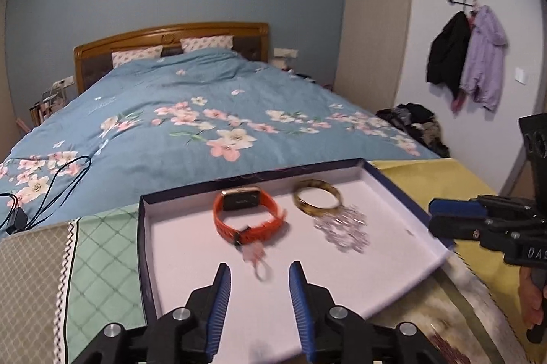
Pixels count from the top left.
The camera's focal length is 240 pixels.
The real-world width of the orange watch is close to 68 mm.
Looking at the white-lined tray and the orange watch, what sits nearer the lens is the white-lined tray.
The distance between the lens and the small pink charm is 209 mm.
